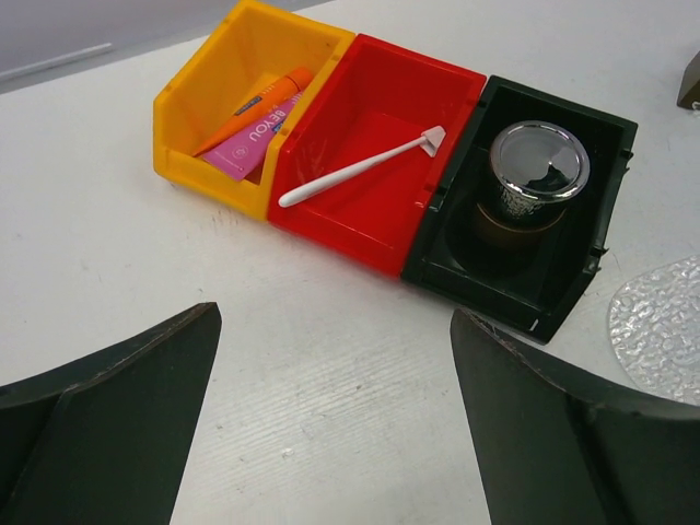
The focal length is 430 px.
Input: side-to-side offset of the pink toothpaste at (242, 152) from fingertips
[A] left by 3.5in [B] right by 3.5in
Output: [A]
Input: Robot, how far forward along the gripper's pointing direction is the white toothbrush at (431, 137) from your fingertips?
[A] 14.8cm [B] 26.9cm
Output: [B]
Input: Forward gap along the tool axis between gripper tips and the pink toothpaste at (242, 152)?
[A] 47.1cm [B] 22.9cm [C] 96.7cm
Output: [B]
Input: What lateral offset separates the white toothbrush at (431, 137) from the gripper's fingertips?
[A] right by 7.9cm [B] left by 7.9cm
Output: [A]
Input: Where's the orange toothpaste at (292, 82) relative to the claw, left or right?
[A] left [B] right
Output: [A]
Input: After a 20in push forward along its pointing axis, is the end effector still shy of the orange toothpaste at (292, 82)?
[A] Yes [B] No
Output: [B]
